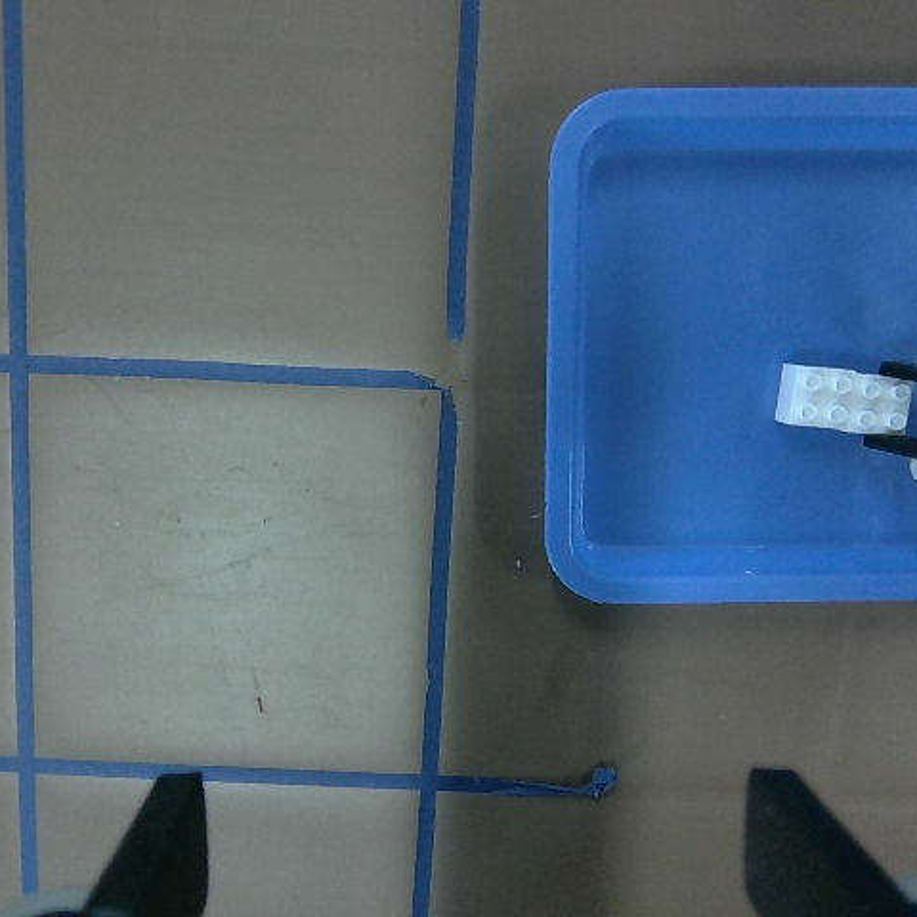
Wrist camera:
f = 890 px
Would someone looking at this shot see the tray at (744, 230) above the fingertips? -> Yes.
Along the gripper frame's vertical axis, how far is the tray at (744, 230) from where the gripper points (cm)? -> Move the gripper 14.6 centimetres up.
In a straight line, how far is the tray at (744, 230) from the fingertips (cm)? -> About 40.5 centimetres from the tray.
